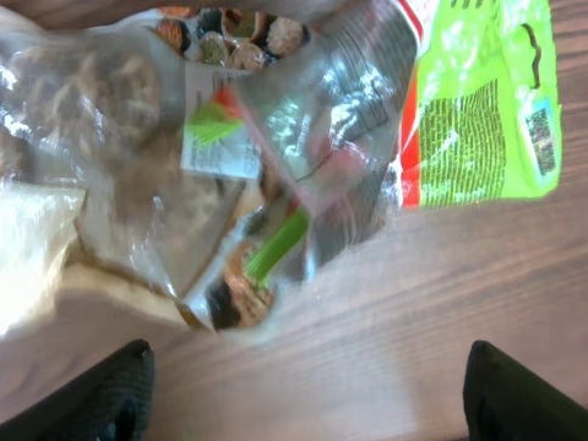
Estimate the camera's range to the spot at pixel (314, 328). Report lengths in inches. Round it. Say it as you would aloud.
Eleven inches.

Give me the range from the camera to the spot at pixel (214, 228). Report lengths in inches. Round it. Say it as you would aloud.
Seven inches.

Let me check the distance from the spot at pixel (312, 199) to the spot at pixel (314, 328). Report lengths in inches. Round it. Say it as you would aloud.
Six inches.

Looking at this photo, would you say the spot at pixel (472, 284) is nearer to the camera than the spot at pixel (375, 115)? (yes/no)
No.

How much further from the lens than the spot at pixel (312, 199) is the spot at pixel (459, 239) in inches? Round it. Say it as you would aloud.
Four inches.

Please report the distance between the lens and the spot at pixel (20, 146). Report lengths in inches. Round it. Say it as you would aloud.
Six inches.

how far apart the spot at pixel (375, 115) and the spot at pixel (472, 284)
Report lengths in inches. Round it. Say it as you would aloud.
Seven inches.

